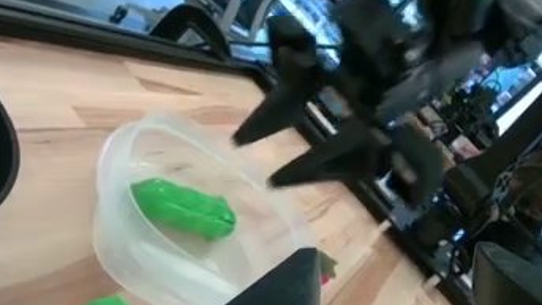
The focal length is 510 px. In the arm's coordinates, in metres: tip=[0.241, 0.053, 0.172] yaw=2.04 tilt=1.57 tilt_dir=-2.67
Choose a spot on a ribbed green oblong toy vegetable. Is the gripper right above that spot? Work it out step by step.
Ribbed green oblong toy vegetable: at (195, 212)
Where the gripper would land: below the picture
Gap right in the picture ≈ -0.017 m
Gap up in the picture ≈ 0.239 m
Picture right, in the arm's axes = (cos(yaw), sin(yaw)) = (cos(2.04), sin(2.04)) = (-0.452, 0.892)
Picture up, in the arm's axes = (-sin(yaw), cos(yaw)) = (-0.892, -0.452)
Move = gap right × picture right + gap up × picture up = -0.017 × (-0.452, 0.892) + 0.239 × (-0.892, -0.452) = (-0.206, -0.123) m
New position = tip + move = (0.241, 0.053) + (-0.206, -0.123) = (0.035, -0.070) m
Distance to move = √((-0.206)² + (-0.123)²) = 0.240 m
Lined up (within 0.02 m)? 0.240 ≥ 0.02, so no
